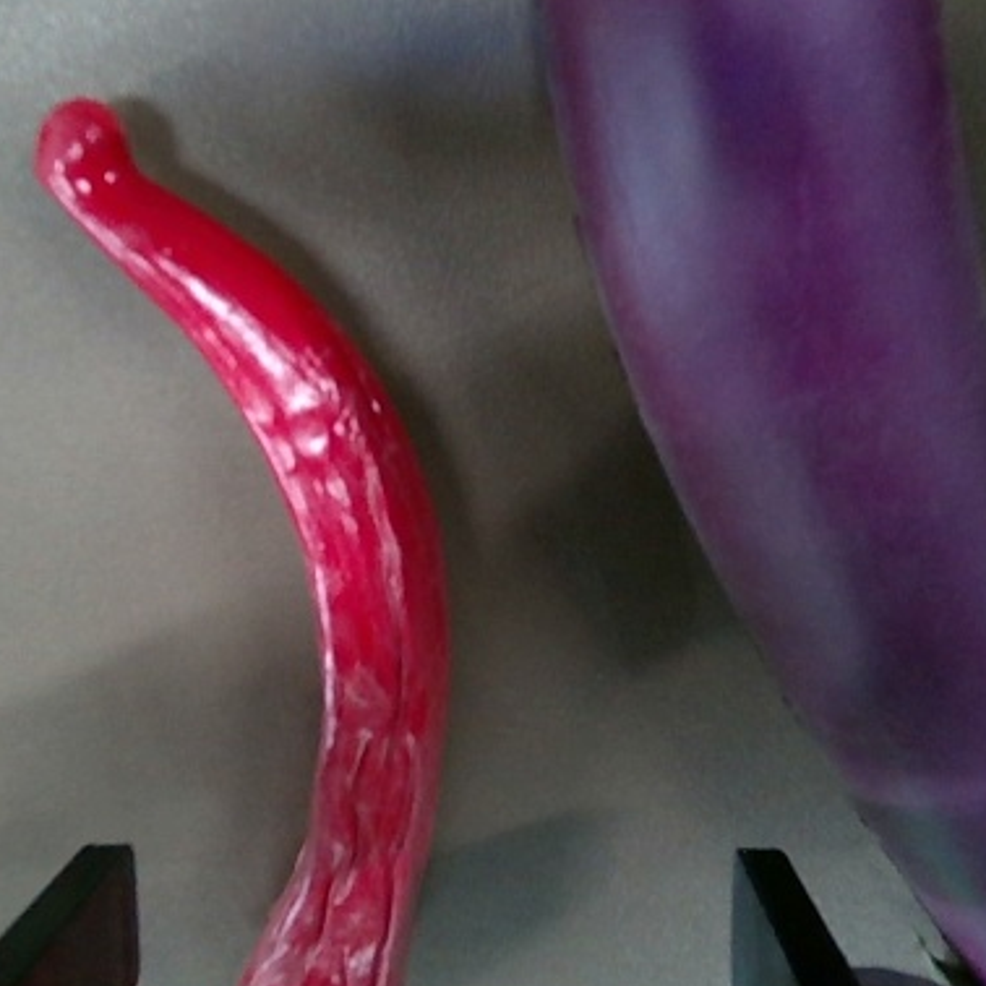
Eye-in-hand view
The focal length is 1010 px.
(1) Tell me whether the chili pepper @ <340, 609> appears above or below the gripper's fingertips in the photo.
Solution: above
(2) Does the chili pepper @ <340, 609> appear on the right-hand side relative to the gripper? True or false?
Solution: false
